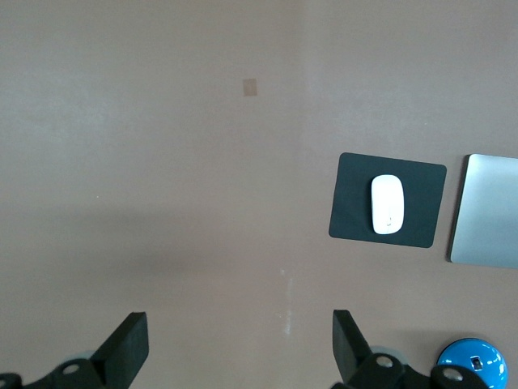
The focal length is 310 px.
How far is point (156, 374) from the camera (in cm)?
63.3
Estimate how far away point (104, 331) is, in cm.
61.9
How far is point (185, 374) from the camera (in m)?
0.635
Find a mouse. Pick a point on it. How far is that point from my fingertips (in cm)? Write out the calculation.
Where the fingertips would meet: at (241, 316), depth ≈ 16.4 cm
Mouse: at (387, 196), depth ≈ 57.3 cm
Ahead = object depth − fingertip depth = 57.3 − 16.4 = 40.9 cm
Right of the fingertips ≈ 24.1 cm
Down from the fingertips ≈ -6.5 cm
Straight-line distance = √(ahead² + right² + down²) = √(40.9² + 24.1² + (-6.5)²) = 47.9 cm
